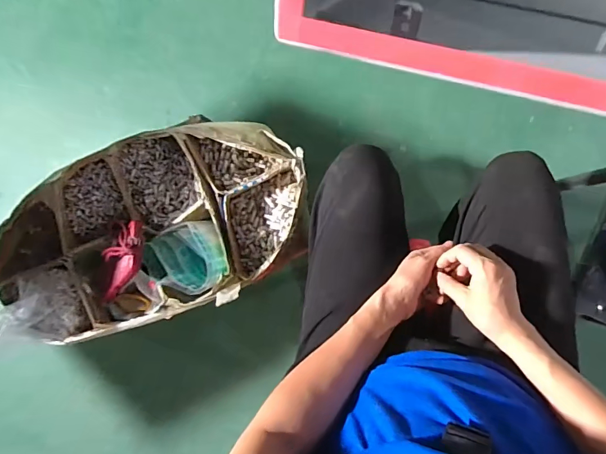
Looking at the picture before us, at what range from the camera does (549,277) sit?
0.45 meters

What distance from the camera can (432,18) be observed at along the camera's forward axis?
438 mm

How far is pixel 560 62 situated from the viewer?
0.41 meters

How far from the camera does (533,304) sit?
448 millimetres

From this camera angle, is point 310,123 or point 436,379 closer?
point 436,379

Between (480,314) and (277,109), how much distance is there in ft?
2.86

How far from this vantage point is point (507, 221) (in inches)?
19.34

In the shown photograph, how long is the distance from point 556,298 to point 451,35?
33.0 centimetres

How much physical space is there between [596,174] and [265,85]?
0.84 metres

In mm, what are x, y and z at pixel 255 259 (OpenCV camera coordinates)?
(-77, 54, 663)

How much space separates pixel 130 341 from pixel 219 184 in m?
1.01

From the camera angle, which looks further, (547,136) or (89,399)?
(89,399)

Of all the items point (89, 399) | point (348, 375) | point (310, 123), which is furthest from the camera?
point (89, 399)

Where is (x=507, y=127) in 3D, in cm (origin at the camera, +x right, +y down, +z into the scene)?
(50.5, -24.5, 93.8)

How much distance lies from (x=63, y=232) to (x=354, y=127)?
0.71 metres

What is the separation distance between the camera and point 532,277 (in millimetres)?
455

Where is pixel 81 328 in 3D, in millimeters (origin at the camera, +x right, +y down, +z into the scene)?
(-353, 165, 675)

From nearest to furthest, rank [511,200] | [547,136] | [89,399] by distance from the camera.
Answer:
[511,200]
[547,136]
[89,399]

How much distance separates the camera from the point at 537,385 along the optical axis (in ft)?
1.28

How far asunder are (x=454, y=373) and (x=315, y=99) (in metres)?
0.89

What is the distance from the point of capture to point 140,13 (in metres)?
1.20

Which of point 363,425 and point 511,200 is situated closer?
point 363,425

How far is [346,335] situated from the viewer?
1.446 feet
